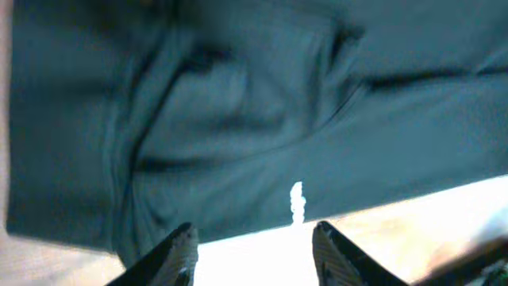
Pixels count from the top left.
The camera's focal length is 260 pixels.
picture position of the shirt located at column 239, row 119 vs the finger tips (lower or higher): Higher.
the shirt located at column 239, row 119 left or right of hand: Left.
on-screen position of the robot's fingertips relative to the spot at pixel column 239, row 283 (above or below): Above.
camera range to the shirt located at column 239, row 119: 209 mm.
